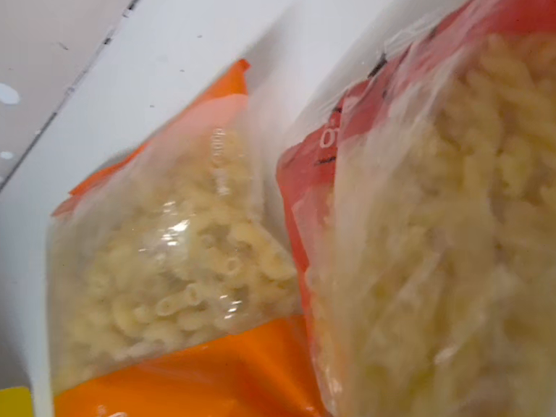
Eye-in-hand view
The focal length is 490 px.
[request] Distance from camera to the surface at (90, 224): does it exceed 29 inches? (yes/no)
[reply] No
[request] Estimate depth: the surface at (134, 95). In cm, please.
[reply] 37.4 centimeters
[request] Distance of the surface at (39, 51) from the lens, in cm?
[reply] 43.6 centimeters
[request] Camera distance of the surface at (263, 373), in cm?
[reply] 23.0 centimeters
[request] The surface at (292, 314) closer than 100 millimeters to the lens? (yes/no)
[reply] No
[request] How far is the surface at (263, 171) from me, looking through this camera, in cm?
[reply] 28.3 centimeters
